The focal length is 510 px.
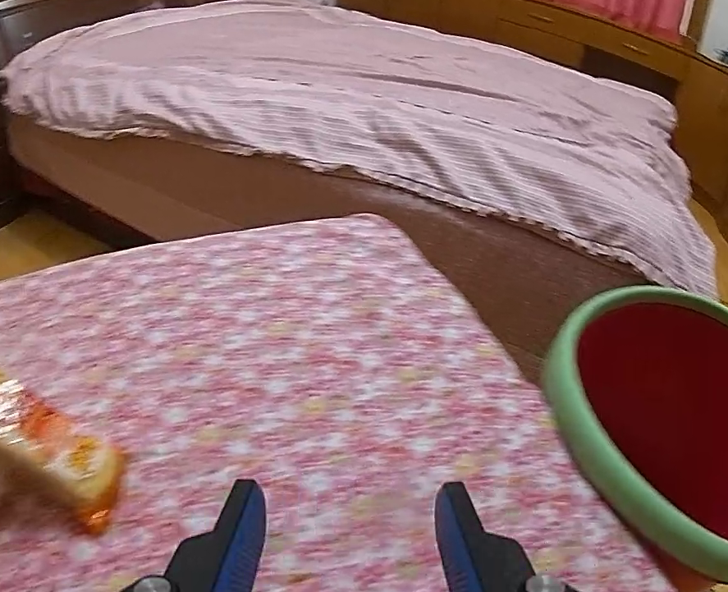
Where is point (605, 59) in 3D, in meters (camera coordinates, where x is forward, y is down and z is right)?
(2.431, -1.396, 1.360)

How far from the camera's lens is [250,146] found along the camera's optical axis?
2.881ft

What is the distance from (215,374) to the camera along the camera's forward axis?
0.927ft

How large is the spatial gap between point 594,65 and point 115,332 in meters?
2.972

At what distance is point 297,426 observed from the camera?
259 mm

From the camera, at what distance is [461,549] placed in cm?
8.7

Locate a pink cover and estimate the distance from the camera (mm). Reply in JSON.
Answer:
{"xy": [363, 102], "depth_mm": 939}

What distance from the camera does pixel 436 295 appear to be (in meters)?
0.367

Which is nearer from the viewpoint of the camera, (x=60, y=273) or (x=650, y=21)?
(x=60, y=273)

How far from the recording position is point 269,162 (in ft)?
2.826

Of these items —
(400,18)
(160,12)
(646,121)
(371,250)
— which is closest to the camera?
(371,250)

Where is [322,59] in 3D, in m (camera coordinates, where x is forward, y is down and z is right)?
(1.356, -0.693, -0.117)

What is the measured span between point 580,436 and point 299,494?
6.06 inches

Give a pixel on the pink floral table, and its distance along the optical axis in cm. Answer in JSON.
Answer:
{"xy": [281, 397], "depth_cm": 27.3}

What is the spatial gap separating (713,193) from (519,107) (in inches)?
74.56

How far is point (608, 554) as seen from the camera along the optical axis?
8.07 inches

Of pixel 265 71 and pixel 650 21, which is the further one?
pixel 650 21

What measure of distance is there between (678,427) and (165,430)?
43.3cm

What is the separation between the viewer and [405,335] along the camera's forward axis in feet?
1.061
